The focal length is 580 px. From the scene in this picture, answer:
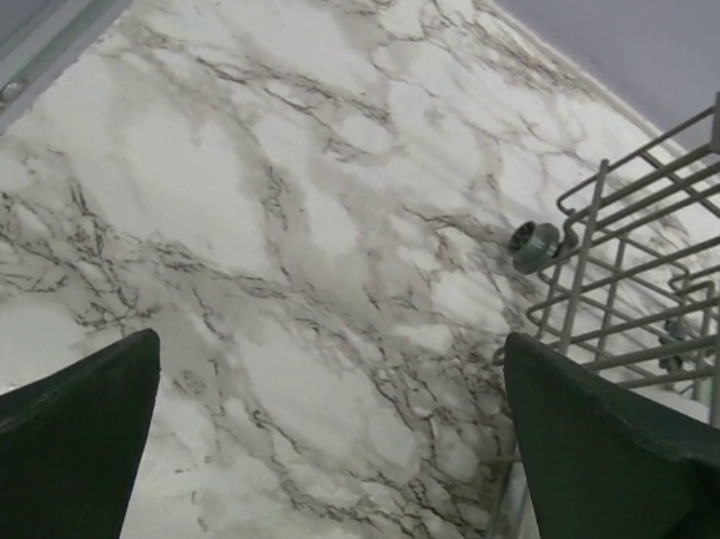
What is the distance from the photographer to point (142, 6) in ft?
1.096

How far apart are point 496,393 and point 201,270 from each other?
0.188m

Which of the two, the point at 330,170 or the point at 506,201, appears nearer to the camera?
the point at 330,170

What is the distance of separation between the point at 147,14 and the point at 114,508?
0.301 metres

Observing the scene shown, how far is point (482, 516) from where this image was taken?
0.320 metres

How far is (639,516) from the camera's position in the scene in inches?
3.09

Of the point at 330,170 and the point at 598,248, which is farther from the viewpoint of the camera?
the point at 598,248

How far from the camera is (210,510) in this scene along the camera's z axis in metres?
0.262

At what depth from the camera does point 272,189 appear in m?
0.332

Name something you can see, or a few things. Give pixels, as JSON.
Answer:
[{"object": "rack", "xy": [707, 253]}]

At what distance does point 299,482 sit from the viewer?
28.4 cm

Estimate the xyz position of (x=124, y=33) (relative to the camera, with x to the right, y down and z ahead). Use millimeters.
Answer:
(-133, -133, 324)

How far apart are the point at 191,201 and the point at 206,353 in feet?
0.270

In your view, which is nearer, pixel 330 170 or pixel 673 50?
pixel 330 170

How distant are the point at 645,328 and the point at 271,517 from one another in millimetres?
298

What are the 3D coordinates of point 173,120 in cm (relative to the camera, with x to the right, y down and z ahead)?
(-10.3, -8.2, 31.9)

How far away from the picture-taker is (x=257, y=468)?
0.278m

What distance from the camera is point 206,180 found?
12.43 inches
